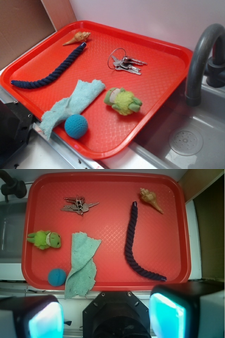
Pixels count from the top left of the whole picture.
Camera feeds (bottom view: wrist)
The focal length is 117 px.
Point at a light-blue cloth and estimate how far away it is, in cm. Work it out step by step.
Position in the image: (83, 264)
Edge pixels: (78, 295), (87, 235)
Span in pixels = sqrt((87 - 78)^2 + (295 - 235)^2) = 61 px
Physical span: about 13.7 cm
Distance = focal length * physical span / span in pixels = 117 * 13.7 / 61 = 26.3 cm
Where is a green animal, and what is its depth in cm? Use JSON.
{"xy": [44, 239], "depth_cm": 25.2}
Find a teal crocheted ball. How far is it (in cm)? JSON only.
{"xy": [57, 276], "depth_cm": 24.5}
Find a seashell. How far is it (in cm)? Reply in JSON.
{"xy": [151, 200], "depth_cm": 27.3}
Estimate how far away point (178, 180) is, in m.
0.288
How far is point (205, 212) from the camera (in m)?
0.259
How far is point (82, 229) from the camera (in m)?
0.283
